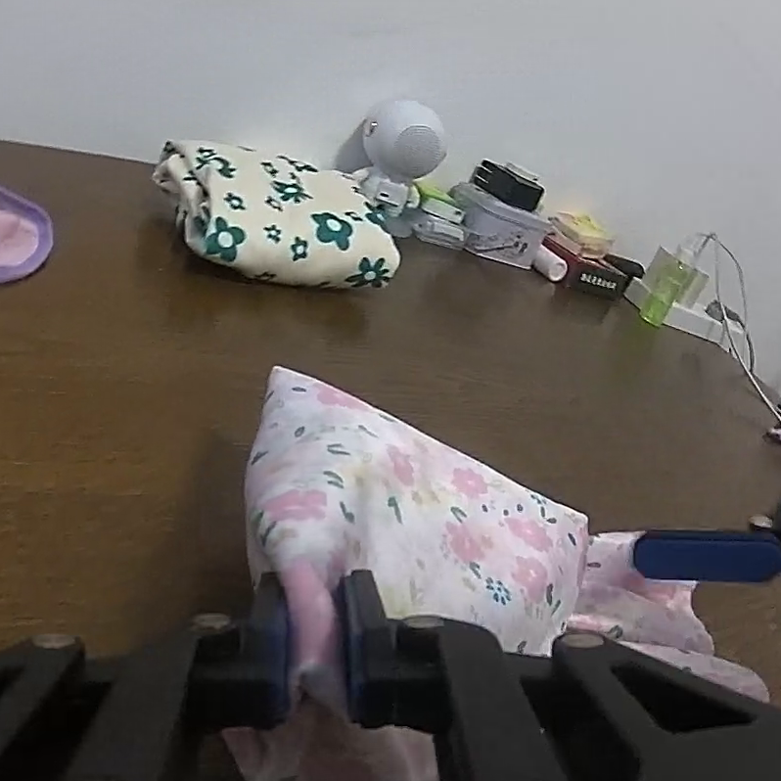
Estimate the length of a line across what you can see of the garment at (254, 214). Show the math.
Actual size ≈ 15.7 cm
Endpoints: (173, 198), (395, 244)
Apparent size = √((395 − 173)² + (244 − 198)²) = 227 px
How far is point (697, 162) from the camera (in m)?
0.903
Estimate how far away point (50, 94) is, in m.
0.569
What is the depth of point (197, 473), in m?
0.291
